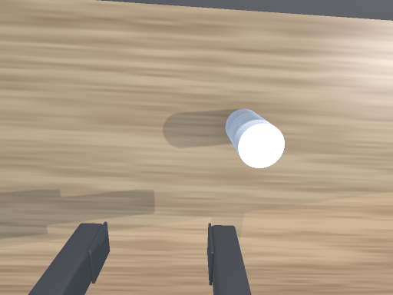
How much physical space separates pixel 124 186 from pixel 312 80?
0.456 feet

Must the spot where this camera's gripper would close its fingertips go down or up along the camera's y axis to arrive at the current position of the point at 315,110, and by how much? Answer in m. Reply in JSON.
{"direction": "up", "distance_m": 0.070}

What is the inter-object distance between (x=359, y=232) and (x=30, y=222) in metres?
0.242

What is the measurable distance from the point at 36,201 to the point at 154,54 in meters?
0.128

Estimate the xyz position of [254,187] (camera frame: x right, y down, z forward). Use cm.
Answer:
(4.1, 2.8, 17.8)

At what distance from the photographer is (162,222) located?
0.184 metres

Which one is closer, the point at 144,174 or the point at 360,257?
the point at 144,174

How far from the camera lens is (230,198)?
0.592 feet

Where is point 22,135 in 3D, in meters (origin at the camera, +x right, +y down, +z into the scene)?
(-0.110, -0.007, 0.161)

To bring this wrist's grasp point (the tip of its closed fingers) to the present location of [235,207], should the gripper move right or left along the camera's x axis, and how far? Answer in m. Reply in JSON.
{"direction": "right", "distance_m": 0.048}

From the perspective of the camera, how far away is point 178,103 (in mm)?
158

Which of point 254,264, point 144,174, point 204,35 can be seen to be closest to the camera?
point 204,35

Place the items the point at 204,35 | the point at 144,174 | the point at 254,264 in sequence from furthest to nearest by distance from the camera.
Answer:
the point at 254,264, the point at 144,174, the point at 204,35

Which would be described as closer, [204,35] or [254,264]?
[204,35]

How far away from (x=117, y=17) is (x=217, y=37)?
5.7 centimetres

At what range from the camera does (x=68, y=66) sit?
14.9 centimetres

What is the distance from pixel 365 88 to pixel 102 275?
227 mm

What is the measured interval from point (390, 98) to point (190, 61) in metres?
0.129

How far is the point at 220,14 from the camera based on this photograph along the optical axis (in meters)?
0.144

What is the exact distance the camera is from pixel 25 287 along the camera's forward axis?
19.8cm

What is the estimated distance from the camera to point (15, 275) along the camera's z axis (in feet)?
0.635

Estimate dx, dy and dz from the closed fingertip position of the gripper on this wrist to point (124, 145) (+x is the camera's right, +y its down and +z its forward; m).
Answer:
(-0.027, -0.048, 0.032)

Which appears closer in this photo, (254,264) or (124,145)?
(124,145)

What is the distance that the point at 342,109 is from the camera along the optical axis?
0.163 metres

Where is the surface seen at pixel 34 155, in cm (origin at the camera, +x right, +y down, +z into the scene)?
(-10.5, 0.5, 16.5)

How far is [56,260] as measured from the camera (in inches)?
4.09

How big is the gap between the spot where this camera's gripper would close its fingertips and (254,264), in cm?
10.3
